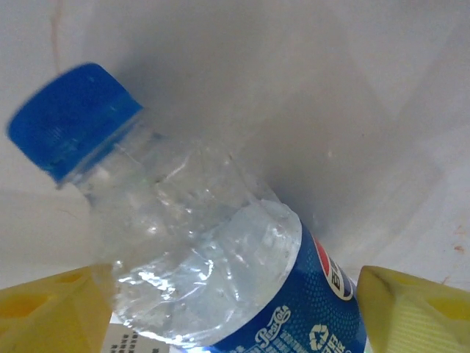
If you swept your eyes up from the bottom edge of the picture, which of the blue cap at [64, 121] or the bottle at [219, 270] would you come to first? Return JSON. Answer: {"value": "the bottle"}
After rotating the picture a whole turn, is the bottle at [219, 270] on the right or left of the blue cap at [64, 121]? Return JSON. Answer: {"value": "right"}
On a slide of this picture viewed from its reverse side, which way from the blue cap at [64, 121] is the bottle at [219, 270], left or right? Return JSON. Answer: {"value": "left"}
If you crop this photo from the top edge downward, is the blue cap at [64, 121] the last of the two to be cut away, compared with the bottle at [219, 270]? Return JSON. Answer: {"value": "no"}
